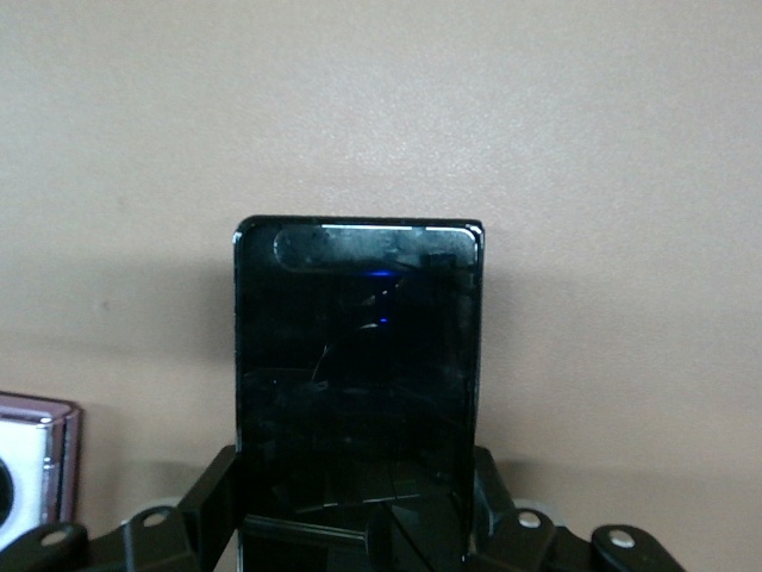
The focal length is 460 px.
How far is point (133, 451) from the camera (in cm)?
14.7
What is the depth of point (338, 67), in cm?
13.3
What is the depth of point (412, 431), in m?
0.132
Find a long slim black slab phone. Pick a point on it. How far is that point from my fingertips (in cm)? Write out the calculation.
Where the fingertips would meet: at (355, 465), depth ≈ 16.4 cm
Long slim black slab phone: at (358, 310), depth ≈ 12.8 cm
Forward = object depth − fingertip depth = 12.8 − 16.4 = -3.6 cm
Right of the fingertips ≈ 0.3 cm
Down from the fingertips ≈ -5.7 cm
Distance = √(forward² + right² + down²) = √((-3.6)² + 0.3² + (-5.7)²) = 6.7 cm
